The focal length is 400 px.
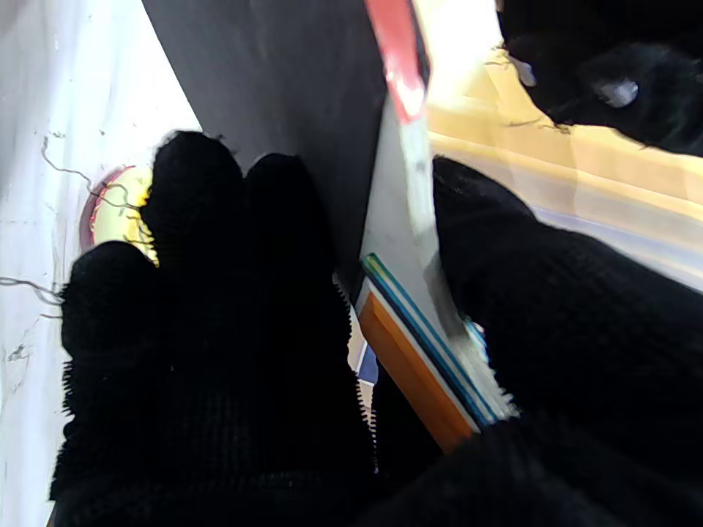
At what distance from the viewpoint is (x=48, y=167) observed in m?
0.241

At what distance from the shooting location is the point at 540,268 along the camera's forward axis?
0.222 feet

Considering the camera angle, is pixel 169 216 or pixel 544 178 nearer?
pixel 169 216

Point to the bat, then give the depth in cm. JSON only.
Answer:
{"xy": [284, 95], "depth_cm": 9.5}

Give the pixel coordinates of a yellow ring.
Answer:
(113,220)

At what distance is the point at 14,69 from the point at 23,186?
0.066 metres

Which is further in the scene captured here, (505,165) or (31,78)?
(505,165)

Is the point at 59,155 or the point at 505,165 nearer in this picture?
the point at 59,155

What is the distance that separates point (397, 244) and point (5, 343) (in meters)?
0.295

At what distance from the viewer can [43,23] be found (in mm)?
208

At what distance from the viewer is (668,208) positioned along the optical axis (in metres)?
0.548

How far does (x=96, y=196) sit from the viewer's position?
0.968 feet

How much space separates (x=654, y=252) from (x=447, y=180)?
58.2 centimetres

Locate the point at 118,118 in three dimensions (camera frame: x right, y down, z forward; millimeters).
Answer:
(-181, -113, 297)

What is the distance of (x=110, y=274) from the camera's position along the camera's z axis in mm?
82

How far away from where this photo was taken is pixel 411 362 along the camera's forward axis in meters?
0.094

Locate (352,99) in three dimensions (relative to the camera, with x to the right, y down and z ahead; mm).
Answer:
(0, -30, 74)

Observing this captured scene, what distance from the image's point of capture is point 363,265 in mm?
95

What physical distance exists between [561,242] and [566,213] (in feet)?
1.768
